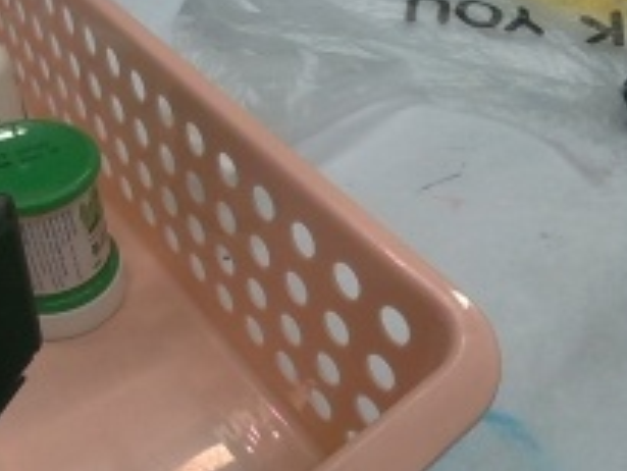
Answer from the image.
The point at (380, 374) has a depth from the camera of 14.7 centimetres.
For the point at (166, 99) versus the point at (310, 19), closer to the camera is the point at (166, 99).
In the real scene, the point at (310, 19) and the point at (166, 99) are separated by 20.7 centimetres, point to point.
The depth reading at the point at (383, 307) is 13.5 centimetres.
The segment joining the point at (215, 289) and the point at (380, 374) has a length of 7.0 centimetres.
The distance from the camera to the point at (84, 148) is 18.8 centimetres.
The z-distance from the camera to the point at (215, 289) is 19.9 centimetres.
